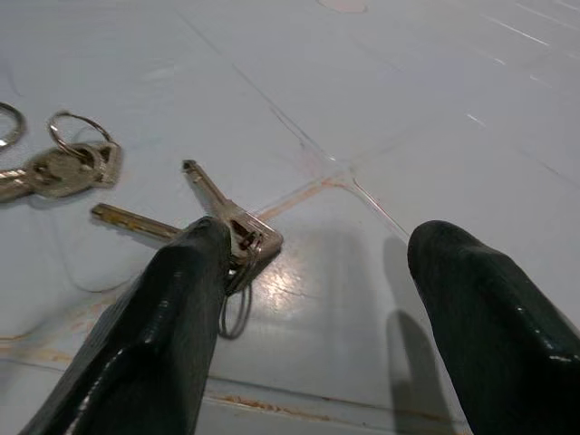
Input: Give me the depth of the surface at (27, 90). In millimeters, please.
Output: 166 millimeters.
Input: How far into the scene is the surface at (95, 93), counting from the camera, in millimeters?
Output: 172 millimeters.
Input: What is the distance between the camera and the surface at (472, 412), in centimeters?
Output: 7.4 centimeters.
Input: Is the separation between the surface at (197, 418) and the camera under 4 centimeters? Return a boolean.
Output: False
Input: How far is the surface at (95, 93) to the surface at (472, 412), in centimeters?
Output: 18.7 centimeters.
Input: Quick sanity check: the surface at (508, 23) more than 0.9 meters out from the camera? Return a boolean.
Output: False
